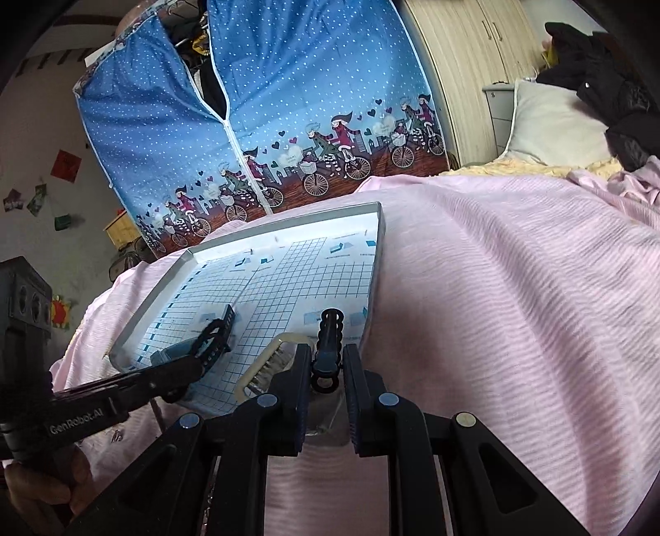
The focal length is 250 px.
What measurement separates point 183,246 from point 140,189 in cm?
37.6

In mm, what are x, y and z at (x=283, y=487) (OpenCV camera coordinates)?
(-24, 115, 111)

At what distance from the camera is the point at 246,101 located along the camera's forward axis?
2.338 feet

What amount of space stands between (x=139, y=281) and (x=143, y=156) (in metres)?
0.793

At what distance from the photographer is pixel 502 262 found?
160 mm

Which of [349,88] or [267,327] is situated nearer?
[267,327]

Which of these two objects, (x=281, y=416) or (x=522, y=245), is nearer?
(x=281, y=416)

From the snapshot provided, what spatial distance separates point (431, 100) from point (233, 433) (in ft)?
3.602

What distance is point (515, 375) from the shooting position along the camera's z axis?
10.9 cm

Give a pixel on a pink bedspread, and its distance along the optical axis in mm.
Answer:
(516,309), 135 mm

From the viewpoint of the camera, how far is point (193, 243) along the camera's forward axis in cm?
108.0

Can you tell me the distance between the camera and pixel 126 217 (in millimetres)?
1169

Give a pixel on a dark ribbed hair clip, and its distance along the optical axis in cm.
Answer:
(329, 334), 12.7 cm

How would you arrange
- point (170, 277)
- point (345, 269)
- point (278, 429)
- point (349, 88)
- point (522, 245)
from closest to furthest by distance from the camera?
point (278, 429), point (522, 245), point (345, 269), point (170, 277), point (349, 88)

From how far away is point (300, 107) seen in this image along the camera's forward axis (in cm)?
71.8

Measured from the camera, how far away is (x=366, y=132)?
77.2cm

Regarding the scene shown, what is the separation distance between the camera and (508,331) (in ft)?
0.425

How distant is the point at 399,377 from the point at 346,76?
3.018 feet

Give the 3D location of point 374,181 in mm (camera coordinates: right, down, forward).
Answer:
(93, -204, 452)
